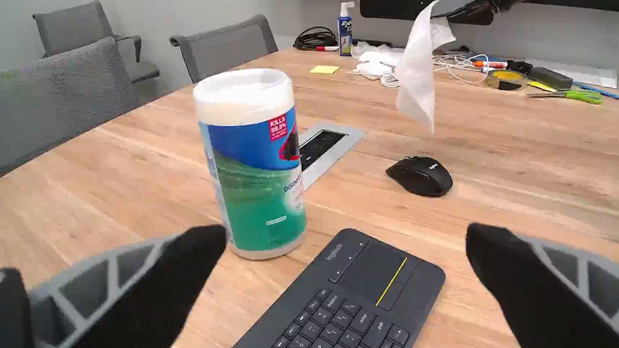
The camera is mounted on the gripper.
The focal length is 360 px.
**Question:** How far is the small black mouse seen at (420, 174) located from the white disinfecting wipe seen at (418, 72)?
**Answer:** 15.3 cm

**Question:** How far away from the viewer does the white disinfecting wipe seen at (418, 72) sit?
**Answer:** 49.0 cm

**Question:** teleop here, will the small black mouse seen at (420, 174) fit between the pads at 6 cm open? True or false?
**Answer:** False

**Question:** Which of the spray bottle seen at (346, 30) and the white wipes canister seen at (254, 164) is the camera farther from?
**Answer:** The spray bottle

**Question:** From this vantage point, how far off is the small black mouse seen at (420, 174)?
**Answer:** 53.6 cm

